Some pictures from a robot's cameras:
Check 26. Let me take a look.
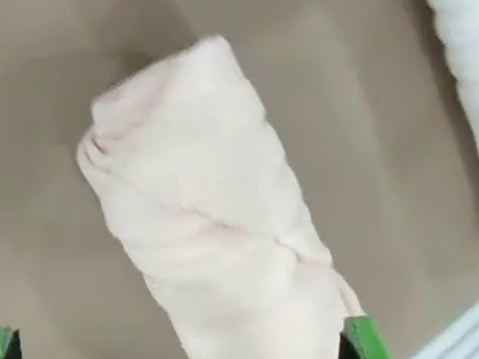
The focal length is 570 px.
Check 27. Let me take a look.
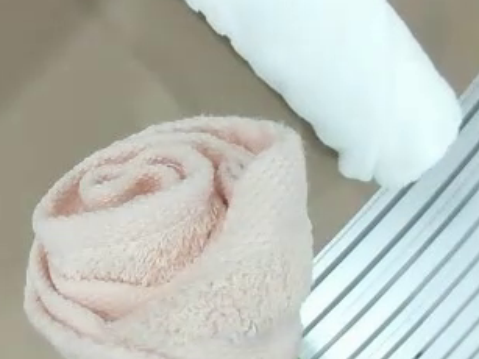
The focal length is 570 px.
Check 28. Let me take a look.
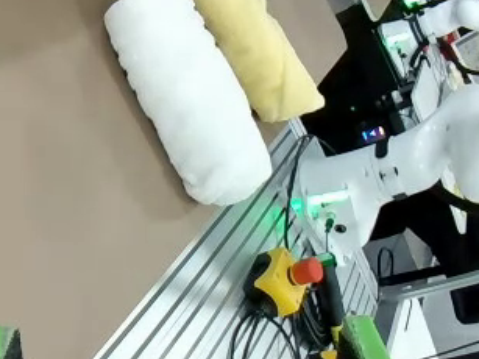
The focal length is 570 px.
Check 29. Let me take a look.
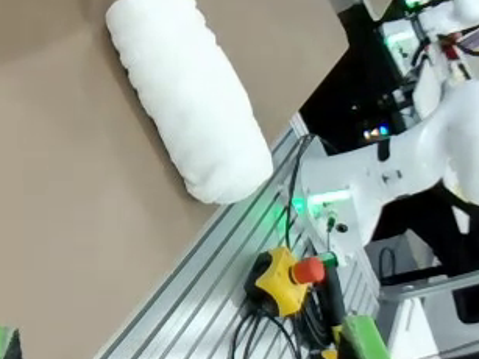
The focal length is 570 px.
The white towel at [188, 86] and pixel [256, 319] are 44 centimetres apart.
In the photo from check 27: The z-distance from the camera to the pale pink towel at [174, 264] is 10 centimetres.
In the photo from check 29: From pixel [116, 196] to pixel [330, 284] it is 59 centimetres.
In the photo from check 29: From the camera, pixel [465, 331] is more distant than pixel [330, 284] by 171 centimetres.
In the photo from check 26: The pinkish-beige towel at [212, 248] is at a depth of 19 centimetres.
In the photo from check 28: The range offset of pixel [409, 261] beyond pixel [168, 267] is 268 centimetres.
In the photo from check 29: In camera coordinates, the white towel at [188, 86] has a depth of 48 centimetres.
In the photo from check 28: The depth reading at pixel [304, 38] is 93 centimetres.
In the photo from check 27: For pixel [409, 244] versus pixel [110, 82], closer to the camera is pixel [110, 82].
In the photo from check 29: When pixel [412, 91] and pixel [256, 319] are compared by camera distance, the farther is pixel [412, 91].
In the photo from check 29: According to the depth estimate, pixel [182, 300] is 70 centimetres from the camera.
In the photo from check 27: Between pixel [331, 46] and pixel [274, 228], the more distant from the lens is pixel [331, 46].
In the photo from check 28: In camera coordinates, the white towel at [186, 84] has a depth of 48 centimetres.
